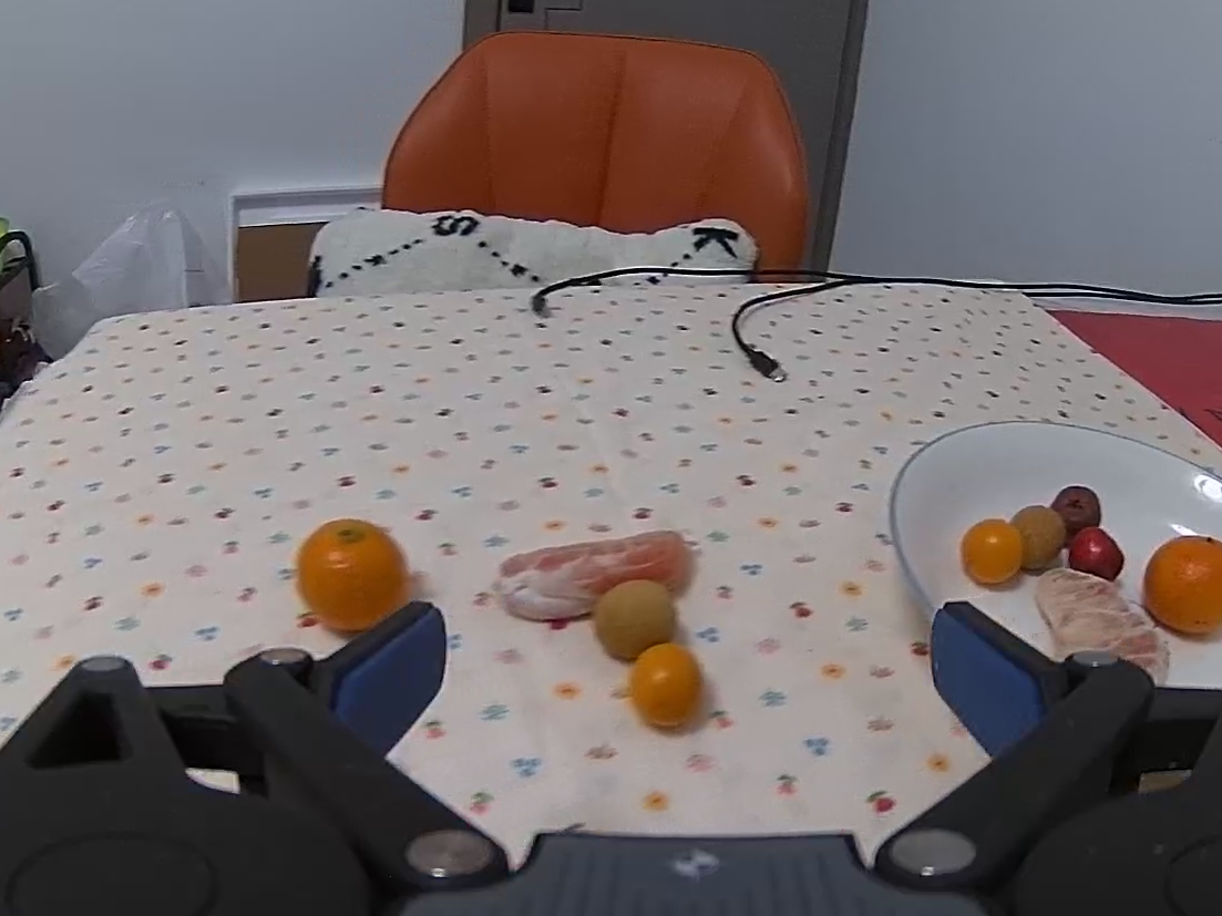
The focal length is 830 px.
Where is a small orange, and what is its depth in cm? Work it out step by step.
Location: (665, 683)
Endpoints: (627, 687), (704, 687)
Size in the image = 704 - 627 = 77 px
True size ~ 2.3 cm
Depth = focal length * true size / size in the image = 830 * 2.3 / 77 = 24.8 cm
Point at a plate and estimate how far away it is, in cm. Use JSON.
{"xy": [1020, 453], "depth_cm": 35.1}
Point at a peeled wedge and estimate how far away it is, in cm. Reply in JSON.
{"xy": [591, 575], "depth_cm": 27.0}
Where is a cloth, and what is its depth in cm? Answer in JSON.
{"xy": [502, 441], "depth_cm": 37.4}
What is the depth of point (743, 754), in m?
0.23
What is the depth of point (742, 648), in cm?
27.4
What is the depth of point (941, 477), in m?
0.32
